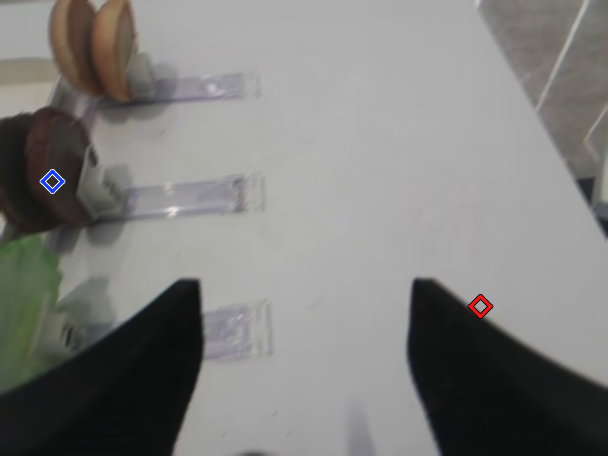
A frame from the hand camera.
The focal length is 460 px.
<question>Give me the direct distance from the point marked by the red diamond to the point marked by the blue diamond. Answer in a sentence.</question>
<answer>The distance is about 31.3cm.</answer>
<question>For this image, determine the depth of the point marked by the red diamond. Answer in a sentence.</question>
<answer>The point marked by the red diamond sits about 33.5cm away.</answer>
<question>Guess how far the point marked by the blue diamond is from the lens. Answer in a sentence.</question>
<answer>I'd estimate 32.2cm.</answer>
